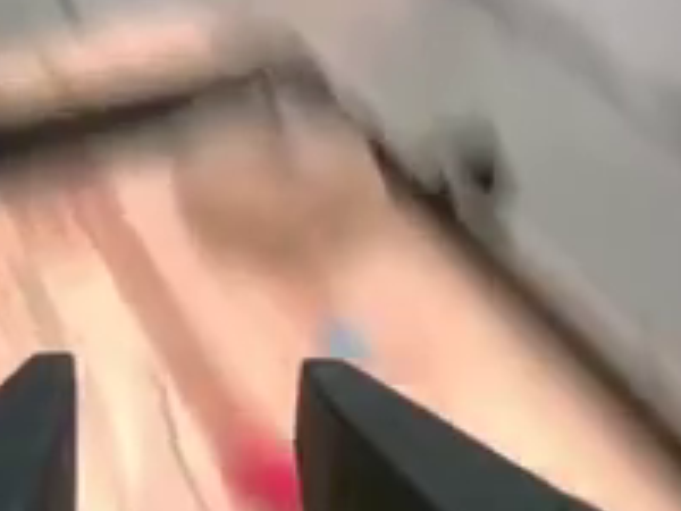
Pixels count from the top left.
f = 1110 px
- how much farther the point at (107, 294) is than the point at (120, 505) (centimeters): 12.8
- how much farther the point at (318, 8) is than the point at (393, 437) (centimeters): 58.4
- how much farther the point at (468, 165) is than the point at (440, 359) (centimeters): 13.3
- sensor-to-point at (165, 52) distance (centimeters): 94.8
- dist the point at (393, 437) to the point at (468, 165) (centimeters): 76.4
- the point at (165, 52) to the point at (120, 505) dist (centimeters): 47.2
